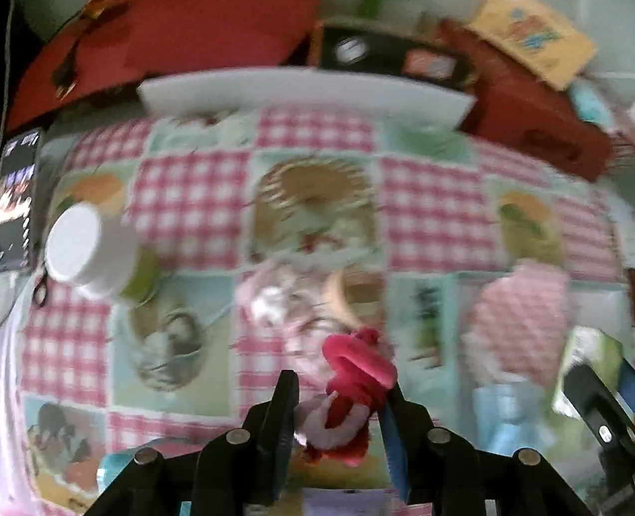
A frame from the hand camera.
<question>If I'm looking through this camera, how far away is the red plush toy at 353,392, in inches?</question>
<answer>Roughly 3.6 inches</answer>
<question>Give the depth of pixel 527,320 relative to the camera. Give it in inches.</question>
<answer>Roughly 8.8 inches</answer>
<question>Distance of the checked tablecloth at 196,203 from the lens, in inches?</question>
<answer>Roughly 10.4 inches</answer>
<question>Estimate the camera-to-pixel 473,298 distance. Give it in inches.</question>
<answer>Roughly 9.8 inches</answer>
